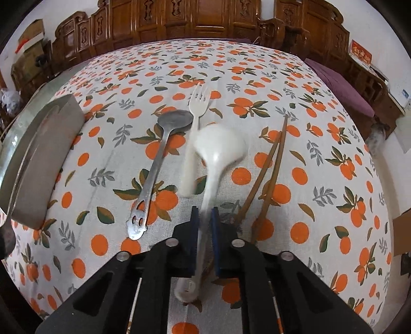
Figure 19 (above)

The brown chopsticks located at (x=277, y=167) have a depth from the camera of 15.5 cm.
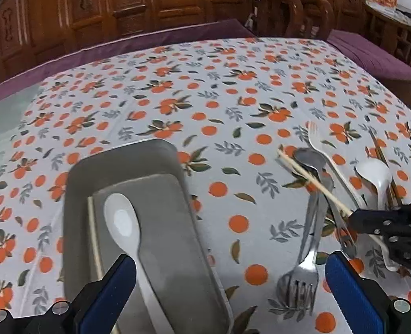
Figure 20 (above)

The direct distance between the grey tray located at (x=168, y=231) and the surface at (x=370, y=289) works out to 20.1 cm.
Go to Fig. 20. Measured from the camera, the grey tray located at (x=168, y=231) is 24.3 cm away.
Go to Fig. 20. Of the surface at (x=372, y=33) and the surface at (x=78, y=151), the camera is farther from the surface at (x=372, y=33).
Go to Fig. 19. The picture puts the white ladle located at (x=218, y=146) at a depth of 15.2 cm.
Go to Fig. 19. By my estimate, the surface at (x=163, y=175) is 15.0 cm from the camera.
